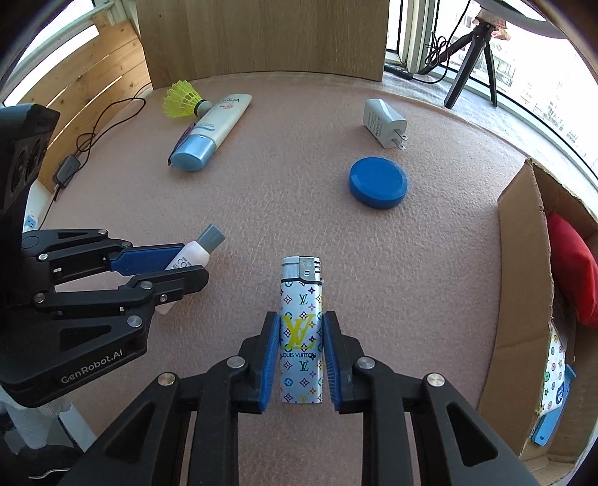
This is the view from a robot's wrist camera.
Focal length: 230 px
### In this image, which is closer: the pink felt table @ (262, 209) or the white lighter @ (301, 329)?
the white lighter

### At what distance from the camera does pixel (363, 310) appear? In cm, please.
~14.4 cm

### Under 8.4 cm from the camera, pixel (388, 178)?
no

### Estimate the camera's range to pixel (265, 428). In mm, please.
~118 mm

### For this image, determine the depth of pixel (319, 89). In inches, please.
~10.3 in

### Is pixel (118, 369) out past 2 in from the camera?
yes

